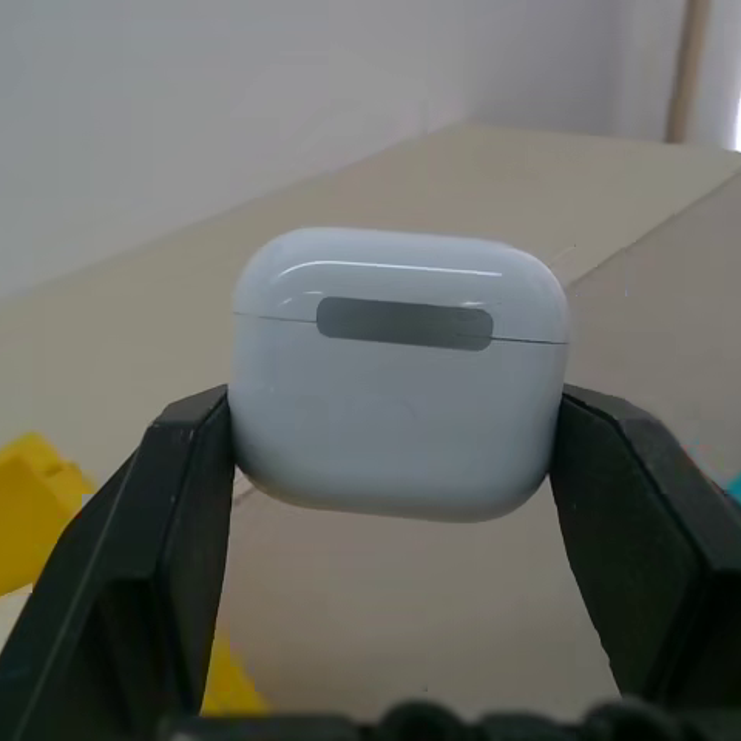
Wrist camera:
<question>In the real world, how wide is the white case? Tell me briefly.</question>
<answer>The width across the white case works out to 1.9 inches.</answer>
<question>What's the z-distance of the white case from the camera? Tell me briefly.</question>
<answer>The white case appears at a camera distance of 3.4 inches.</answer>
